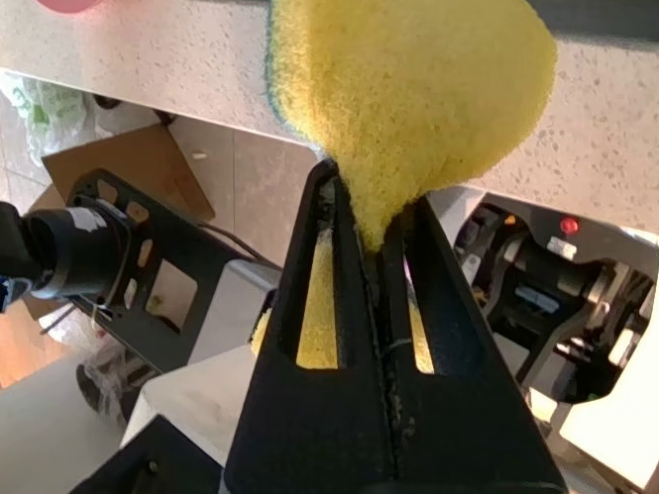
Less than 100 centimeters between the lens and pixel (142, 84)? Answer in JSON.
Answer: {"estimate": true}
What's the distance from my viewpoint to pixel (52, 469), in centimeters? Answer in JSON.
Answer: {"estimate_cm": 177.5}
If you stretched a string from pixel (149, 145) straight to pixel (656, 95), how long would it be, in centimeters? Answer in JSON.
Answer: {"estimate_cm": 158.8}
What's the distance from my viewpoint to pixel (83, 123), in centimeters? Answer in JSON.
Answer: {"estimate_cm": 199.1}
From where this photo was taken, how far away is pixel (149, 145), in centimeters? Answer in JSON.
Answer: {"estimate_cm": 175.7}
Say the depth of pixel (656, 95). (Unit: centimeters) Answer in JSON.
Answer: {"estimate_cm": 33.5}
Who is nearer to the camera, pixel (563, 372) or pixel (151, 37)? Answer in JSON.
Answer: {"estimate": "pixel (151, 37)"}
